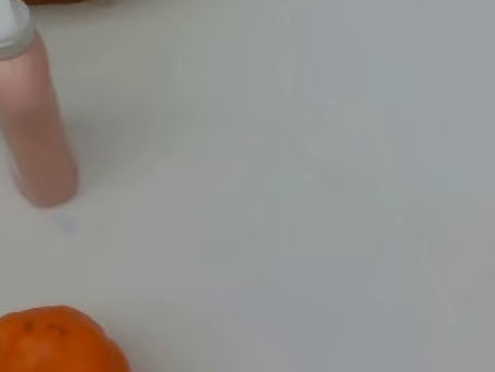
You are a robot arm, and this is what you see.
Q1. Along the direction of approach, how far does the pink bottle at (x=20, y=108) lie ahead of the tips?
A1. ~24.6 cm

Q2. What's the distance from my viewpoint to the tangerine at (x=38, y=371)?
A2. ~33.9 cm

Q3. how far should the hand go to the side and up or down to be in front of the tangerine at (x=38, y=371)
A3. 5.7 cm left and 15.6 cm down

